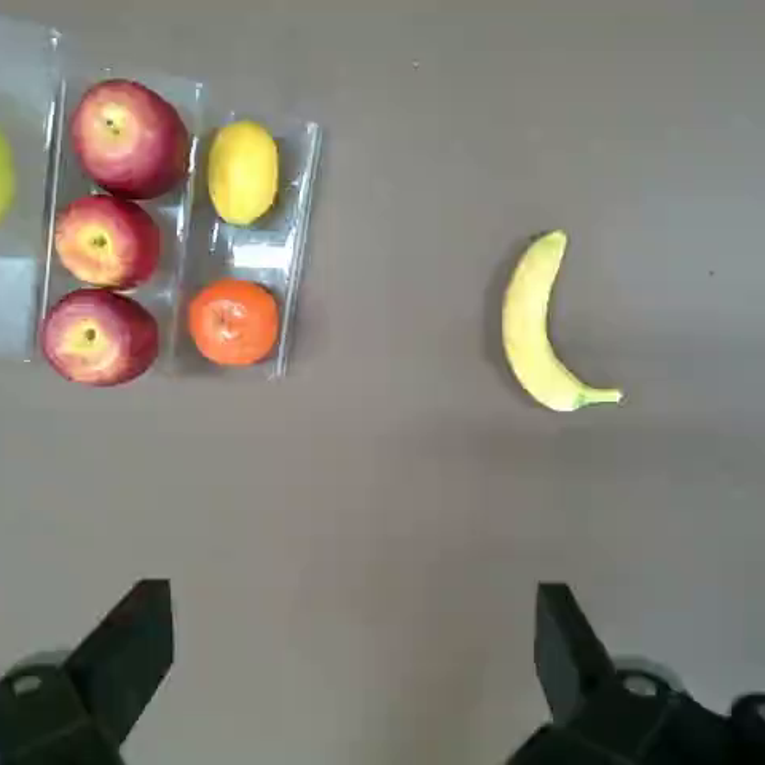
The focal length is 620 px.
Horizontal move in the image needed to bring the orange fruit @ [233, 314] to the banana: right.
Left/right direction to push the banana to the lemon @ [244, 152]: left.
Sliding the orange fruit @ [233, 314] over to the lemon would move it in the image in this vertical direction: up.
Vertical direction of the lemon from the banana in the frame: up
